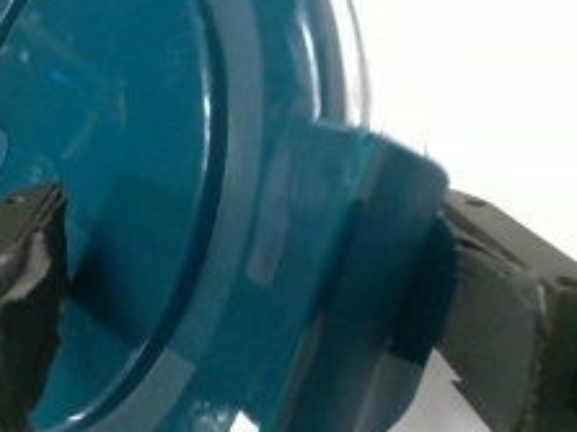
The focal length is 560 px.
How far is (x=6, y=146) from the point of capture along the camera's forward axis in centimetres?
14.6

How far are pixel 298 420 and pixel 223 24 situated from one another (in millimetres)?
58

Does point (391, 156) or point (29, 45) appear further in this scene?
point (29, 45)

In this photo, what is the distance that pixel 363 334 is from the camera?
0.231 ft

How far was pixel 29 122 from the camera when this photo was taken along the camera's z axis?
140 mm

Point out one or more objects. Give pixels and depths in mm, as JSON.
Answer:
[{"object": "lid", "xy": [138, 169], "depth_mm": 90}]

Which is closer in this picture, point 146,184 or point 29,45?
point 146,184

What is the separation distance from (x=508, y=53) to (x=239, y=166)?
95 mm

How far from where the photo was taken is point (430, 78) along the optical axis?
154 millimetres

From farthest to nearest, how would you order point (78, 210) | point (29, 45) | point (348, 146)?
point (29, 45)
point (78, 210)
point (348, 146)

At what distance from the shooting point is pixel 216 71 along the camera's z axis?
0.270 feet

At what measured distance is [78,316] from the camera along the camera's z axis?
0.300 feet

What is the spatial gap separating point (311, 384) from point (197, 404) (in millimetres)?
16

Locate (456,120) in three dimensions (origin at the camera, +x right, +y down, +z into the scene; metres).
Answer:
(0.041, -0.024, 0.148)

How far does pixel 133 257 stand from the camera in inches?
3.46

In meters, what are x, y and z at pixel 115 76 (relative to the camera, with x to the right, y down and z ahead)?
(-0.032, -0.026, 0.101)

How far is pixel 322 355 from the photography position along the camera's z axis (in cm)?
7.9

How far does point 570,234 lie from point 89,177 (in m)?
0.101
